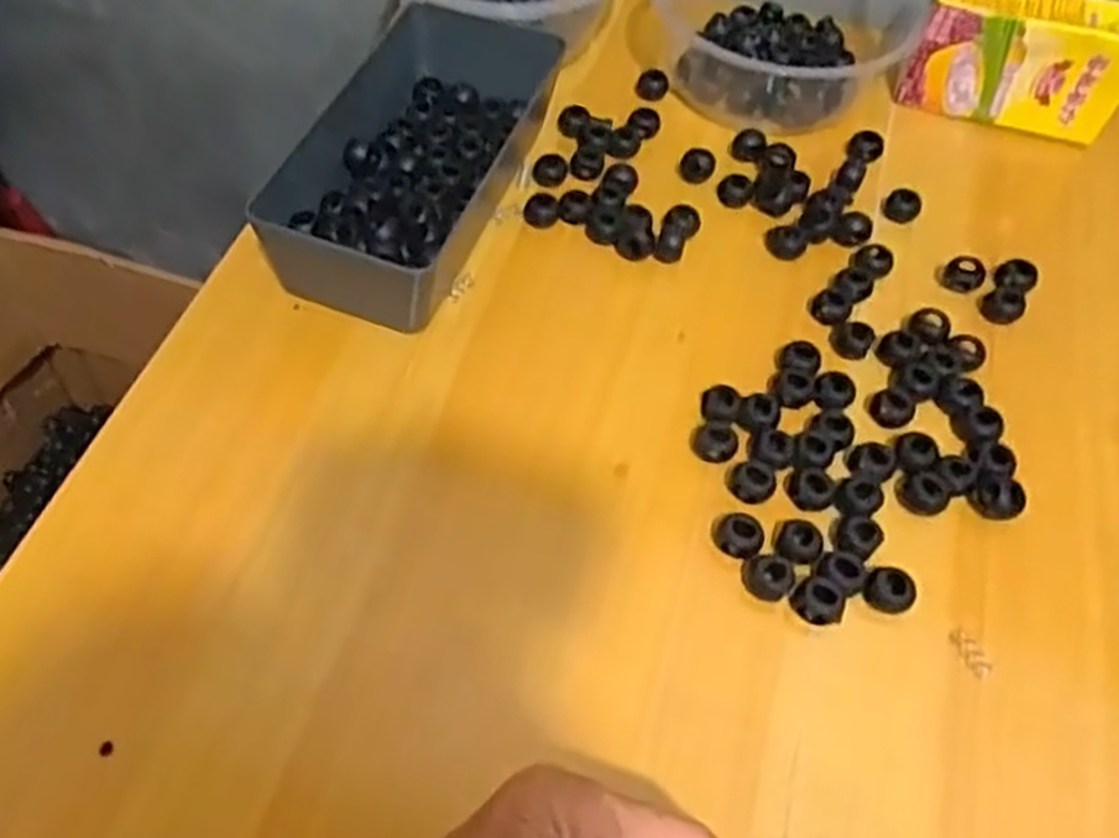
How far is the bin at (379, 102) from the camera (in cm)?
47.1
